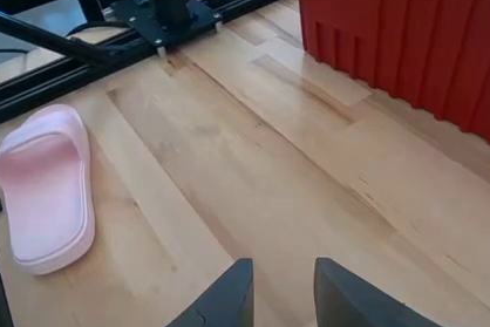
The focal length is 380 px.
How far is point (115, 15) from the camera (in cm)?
68.1
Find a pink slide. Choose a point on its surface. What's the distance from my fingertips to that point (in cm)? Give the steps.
Where the fingertips would meet: at (288, 269), depth ≈ 10.9 cm
Pink slide: at (40, 159), depth ≈ 42.1 cm
Forward = object depth - fingertip depth = 42.1 - 10.9 = 31.2 cm
Right of the fingertips ≈ -24.8 cm
Down from the fingertips ≈ -6.9 cm
Total distance = √(forward² + right² + down²) = √(31.2² + (-24.8)² + (-6.9)²) = 40.4 cm
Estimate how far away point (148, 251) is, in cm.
37.6
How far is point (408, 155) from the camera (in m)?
0.412
